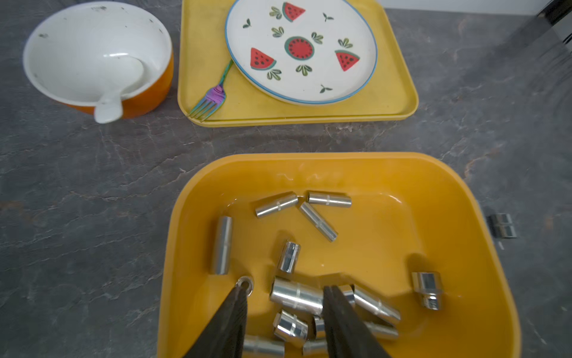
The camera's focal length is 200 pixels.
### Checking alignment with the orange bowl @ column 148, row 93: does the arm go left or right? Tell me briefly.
Hmm, left.

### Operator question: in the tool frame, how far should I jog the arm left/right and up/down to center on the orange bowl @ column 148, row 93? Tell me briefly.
You'd move 122 mm left and 73 mm up.

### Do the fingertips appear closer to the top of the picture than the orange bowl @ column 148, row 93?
No.

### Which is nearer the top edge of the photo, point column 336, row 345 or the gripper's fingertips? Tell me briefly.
The gripper's fingertips are nearer the top of the photo than point column 336, row 345.

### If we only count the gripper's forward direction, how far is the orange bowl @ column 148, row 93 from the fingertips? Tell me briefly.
That'd be 132 mm.

